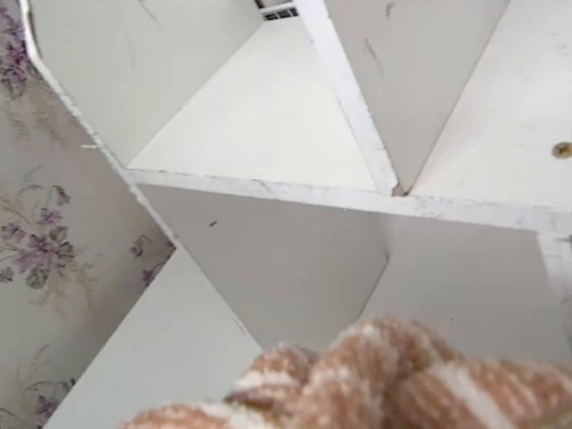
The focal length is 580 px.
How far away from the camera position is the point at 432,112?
0.734 feet

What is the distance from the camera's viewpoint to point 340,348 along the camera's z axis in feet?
0.295

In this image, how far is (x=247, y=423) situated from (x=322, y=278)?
394 millimetres

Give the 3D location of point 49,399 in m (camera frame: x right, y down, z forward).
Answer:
(-0.262, 0.188, 0.682)

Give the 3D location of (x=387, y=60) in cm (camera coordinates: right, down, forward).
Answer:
(3.6, -5.1, 19.7)

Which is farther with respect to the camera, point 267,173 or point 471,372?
point 267,173

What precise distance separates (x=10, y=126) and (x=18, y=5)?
12.2cm

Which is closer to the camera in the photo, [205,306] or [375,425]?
[375,425]

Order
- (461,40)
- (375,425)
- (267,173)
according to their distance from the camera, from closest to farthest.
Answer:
1. (375,425)
2. (461,40)
3. (267,173)

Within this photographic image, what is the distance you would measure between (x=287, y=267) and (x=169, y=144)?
153mm

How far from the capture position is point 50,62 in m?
0.304

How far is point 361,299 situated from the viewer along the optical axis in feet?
1.721

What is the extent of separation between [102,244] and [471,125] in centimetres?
57.6

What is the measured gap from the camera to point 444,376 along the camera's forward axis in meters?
0.087

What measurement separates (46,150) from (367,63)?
0.553m

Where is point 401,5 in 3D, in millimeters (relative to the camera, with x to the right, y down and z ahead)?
(42, -70, 201)

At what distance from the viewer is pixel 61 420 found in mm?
620

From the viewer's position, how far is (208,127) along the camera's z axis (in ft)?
1.086

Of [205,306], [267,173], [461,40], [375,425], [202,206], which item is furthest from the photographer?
[205,306]

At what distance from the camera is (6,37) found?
61.6 centimetres

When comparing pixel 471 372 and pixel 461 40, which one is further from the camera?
pixel 461 40

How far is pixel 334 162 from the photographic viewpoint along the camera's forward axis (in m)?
0.250
